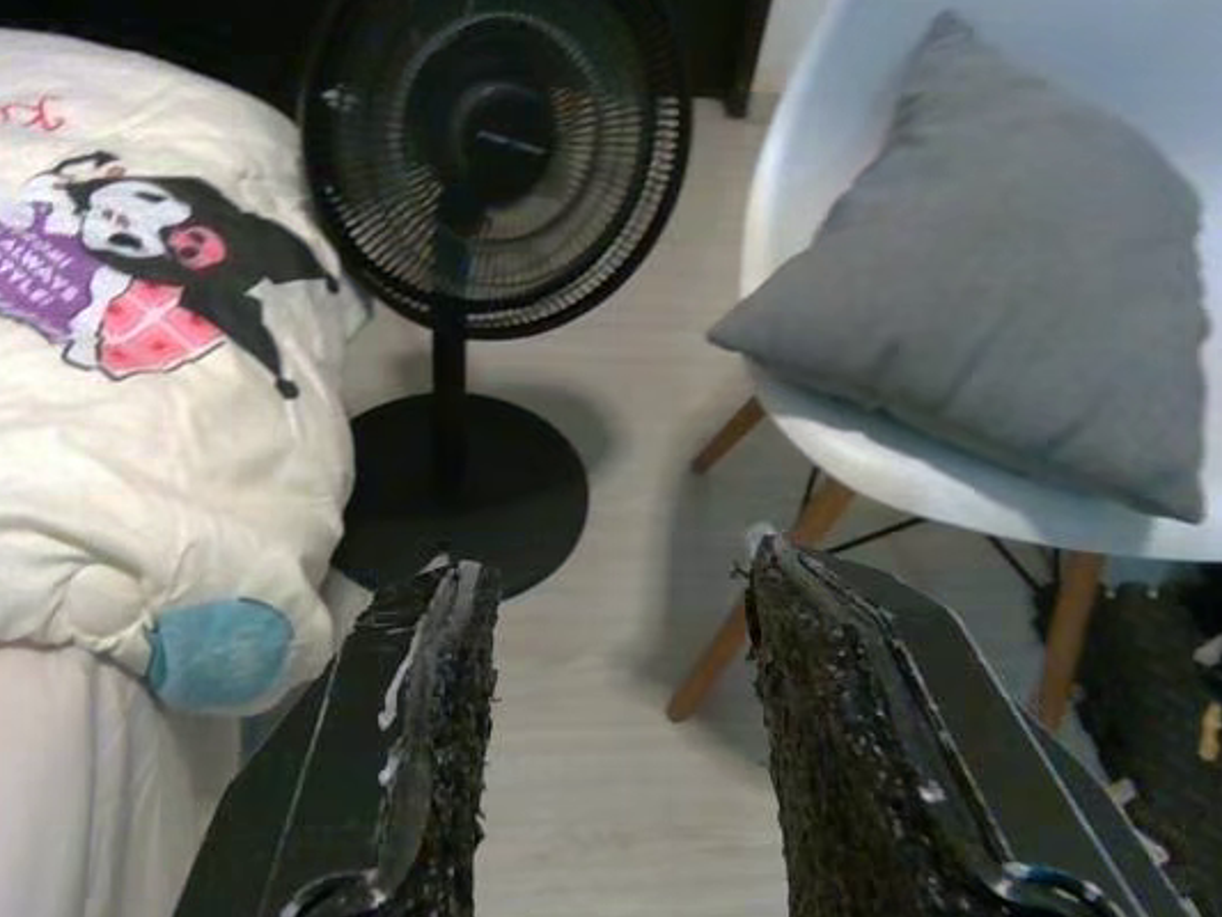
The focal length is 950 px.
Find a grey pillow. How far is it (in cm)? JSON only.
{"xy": [996, 290], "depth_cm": 59.1}
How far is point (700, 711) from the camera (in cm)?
94.9
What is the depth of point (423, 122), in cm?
74.8
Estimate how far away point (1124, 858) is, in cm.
6.0
